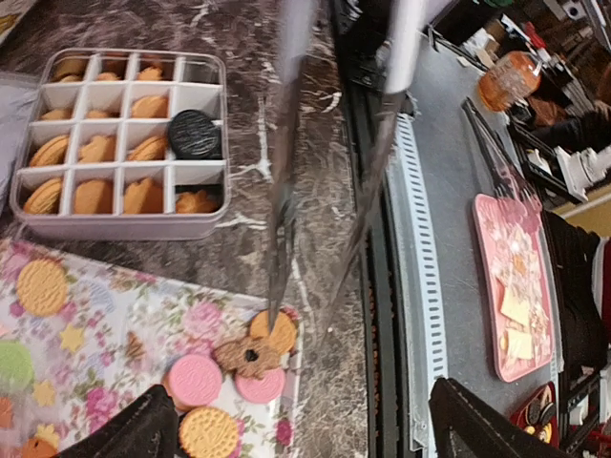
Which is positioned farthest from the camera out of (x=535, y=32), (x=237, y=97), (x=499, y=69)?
(x=535, y=32)

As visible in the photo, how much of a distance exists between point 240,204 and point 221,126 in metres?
0.081

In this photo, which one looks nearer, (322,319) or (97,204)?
(97,204)

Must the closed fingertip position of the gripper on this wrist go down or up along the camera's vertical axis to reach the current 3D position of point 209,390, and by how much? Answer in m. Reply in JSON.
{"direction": "down", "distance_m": 0.077}

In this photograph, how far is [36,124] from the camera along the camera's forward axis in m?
0.208

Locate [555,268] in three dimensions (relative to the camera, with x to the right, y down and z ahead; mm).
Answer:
(578, 85, 575)

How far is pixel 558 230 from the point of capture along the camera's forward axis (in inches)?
29.00

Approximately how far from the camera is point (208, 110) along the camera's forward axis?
0.303m

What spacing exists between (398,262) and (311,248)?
117mm

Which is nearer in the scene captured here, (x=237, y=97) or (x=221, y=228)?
(x=221, y=228)

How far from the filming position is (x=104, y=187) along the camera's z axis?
23.9 cm

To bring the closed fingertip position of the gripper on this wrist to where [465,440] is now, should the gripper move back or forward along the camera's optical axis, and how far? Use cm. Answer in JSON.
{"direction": "back", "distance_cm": 2.5}

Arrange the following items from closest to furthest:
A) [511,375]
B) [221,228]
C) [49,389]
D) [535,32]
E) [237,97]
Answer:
[49,389]
[221,228]
[237,97]
[511,375]
[535,32]

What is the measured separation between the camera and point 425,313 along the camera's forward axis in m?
0.375

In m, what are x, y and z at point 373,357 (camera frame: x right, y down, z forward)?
(0.083, 0.137, 0.332)

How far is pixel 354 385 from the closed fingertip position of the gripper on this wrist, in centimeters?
24.8

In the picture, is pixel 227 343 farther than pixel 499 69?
No

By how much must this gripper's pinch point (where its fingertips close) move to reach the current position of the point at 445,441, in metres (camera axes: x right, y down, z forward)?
(0.042, 0.010, -0.014)

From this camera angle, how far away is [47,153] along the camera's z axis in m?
0.209

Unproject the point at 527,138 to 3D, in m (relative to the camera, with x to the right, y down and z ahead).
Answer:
(0.583, -0.233, 0.669)

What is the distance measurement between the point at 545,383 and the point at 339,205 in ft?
1.758

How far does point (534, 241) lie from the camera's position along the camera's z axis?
1.746 feet

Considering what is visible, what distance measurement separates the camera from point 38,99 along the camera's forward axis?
216 mm

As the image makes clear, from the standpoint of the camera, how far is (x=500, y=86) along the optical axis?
0.601 meters

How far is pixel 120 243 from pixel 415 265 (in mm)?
331

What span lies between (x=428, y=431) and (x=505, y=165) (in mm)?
462

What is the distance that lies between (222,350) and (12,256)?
0.207 metres
